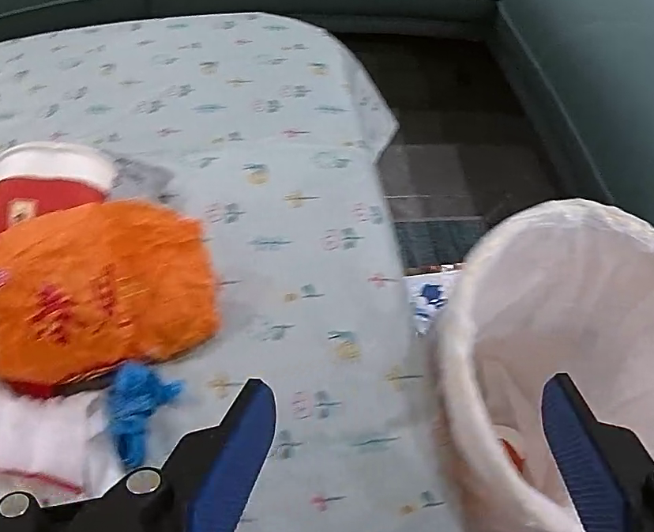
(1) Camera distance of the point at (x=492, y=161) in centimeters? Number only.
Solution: 99.1
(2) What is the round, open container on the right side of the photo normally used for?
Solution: Holding trash
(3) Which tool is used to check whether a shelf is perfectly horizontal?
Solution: A spirit level
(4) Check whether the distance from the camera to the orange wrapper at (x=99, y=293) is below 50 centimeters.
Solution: Yes.
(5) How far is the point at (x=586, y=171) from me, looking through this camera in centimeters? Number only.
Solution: 61.2
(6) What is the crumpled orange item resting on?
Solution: It is on the table covered with a patterned cloth.
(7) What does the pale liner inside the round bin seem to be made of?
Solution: It seems to be made of thin plastic.
